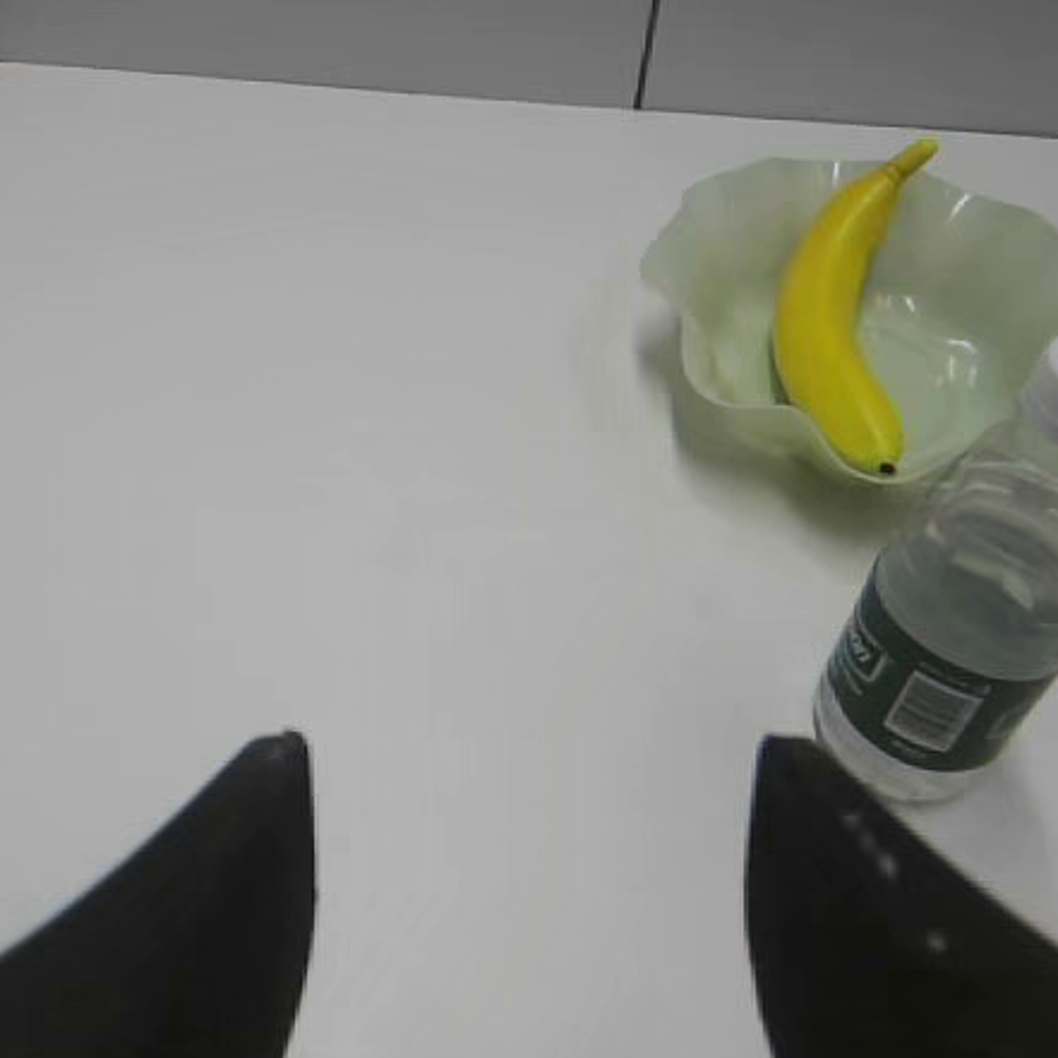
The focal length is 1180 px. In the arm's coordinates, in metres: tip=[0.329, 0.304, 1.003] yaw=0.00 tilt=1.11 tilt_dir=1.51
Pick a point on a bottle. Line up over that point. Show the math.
Bottle: at (972, 608)
Spot straight below the gripper: below the picture
Offset right in the picture: about 0.146 m
Offset up in the picture: about 0.148 m
Picture right, in the arm's axes = (cos(yaw), sin(yaw)) = (cos(0.00), sin(0.00)) = (1.000, 0.000)
Picture up, in the arm's axes = (-sin(yaw), cos(yaw)) = (0.000, 1.000)
Move = offset right * picture right + offset up * picture up = 0.146 * (1.000, 0.000) + 0.148 * (0.000, 1.000) = (0.146, 0.148) m
Target = tip + move = (0.329, 0.304) + (0.146, 0.148) = (0.475, 0.452) m
Length of the move = sqrt(0.146^2 + 0.148^2) = 0.208 m
Already lined up (within 0.02 m)? 0.208 >= 0.02, so no
